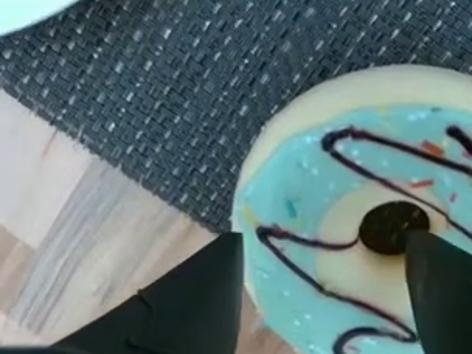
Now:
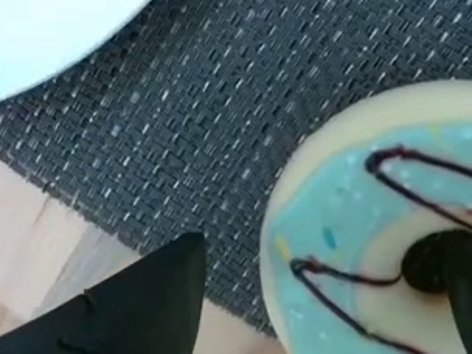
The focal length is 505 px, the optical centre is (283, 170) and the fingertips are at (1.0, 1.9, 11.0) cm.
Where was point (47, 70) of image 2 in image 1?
[48, 8]
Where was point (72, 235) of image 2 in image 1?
[78, 166]
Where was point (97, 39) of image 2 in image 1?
out of view
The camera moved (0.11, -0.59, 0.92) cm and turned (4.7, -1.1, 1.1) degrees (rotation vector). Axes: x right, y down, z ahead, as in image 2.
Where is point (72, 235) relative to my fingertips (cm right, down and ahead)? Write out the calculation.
Same point in image 1: (78, 166)
Lens distortion: small
Without the rotation = (78, 166) rotated by (-4.7, 1.1, -1.1) degrees = (89, 211)
Disparity in y = 211 − 235 = -24 px
Pixels from centre = 211 − 170 = 41 px
Depth = (focal length × move down − pixels from centre × move ahead) ÷ disparity = (505 × (-0.59) − 41 × 0.92) ÷ (-24) = (-297.95 − 37.72) ÷ (-24) = -335.67 ÷ (-24) = 14.0 cm
Right of the camera = (x − centre x) × depth ÷ focal length = (72 − 283) × 14.0 ÷ 505 = -5.8 cm
Down from the camera = (y − centre y) × depth ÷ focal length = (235 − 170) × 14.0 ÷ 505 = 1.8 cm
From the fingertips = (right, down, depth) − fingertips = (-5.8, 1.8, 14.0) − (1.0, 1.9, 11.0) = (-6.8, -0.1, 3.0) cm
Is that point where the fingertips would close? no
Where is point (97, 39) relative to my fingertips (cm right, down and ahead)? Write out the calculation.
Same point in image 1: out of view, so can't triangulate
Depth ≈ 10.6 cm
Right of the camera = (x − centre x) × depth ÷ focal length = (97 − 283) × 10.6 ÷ 505 = -3.9 cm
Down from the camera = (y − centre y) × depth ÷ focal length = (39 − 170) × 10.6 ÷ 505 = -2.7 cm
From the fingertips = (right, down, depth) − fingertips = (-3.9, -2.7, 10.6) − (1.0, 1.9, 11.0) = (-4.9, -4.6, -0.4) cm
Is that point where the fingertips would close? no
